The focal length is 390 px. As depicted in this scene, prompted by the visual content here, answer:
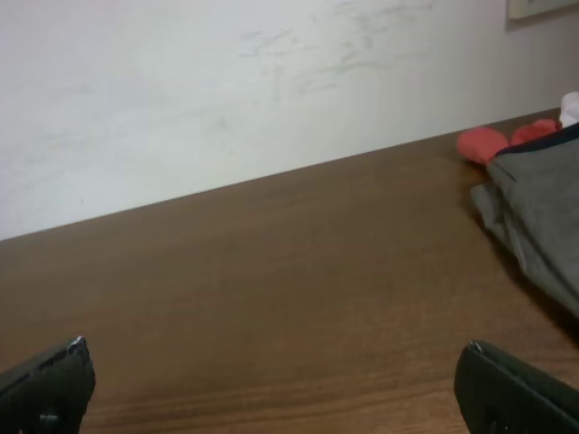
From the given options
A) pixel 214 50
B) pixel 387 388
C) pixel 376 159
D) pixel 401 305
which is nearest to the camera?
pixel 387 388

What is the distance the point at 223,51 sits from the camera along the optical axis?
22.05 inches

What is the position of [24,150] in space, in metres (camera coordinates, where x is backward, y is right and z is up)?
(-0.596, -0.418, 0.106)

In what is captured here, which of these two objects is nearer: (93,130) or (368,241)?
(368,241)

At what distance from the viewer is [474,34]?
1.902ft

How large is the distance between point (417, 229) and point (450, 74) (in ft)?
1.02

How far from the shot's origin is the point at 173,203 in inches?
24.95

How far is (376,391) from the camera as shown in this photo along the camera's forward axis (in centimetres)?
27.3

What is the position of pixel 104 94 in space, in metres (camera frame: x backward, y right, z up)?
(-0.571, -0.277, 0.183)

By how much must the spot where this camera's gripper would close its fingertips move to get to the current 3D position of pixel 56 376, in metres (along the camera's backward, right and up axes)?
(0.017, -0.044, 0.002)

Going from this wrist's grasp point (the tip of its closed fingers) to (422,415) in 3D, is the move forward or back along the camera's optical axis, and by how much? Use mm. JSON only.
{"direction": "forward", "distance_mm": 157}

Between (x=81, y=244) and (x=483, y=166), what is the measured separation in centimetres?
57.9

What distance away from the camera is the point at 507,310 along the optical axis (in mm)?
308

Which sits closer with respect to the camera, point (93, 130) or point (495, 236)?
point (495, 236)

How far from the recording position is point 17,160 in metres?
0.60

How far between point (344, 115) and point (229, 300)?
362 mm

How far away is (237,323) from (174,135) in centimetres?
36.0

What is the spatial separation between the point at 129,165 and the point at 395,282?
1.521ft

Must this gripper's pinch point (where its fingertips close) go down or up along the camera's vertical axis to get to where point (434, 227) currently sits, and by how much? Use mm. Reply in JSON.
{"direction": "up", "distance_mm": 24}

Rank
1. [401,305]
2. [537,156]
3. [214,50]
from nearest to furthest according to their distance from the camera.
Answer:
[401,305], [537,156], [214,50]

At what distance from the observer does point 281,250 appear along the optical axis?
17.68 inches

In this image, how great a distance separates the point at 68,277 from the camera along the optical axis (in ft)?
1.65

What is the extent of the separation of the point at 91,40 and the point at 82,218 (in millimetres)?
290

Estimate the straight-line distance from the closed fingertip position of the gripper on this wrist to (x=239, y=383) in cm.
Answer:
23.1

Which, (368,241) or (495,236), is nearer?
(495,236)

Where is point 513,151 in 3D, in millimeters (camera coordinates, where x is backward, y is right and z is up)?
(-435, 245, 72)

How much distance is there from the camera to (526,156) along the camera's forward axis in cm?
40.9
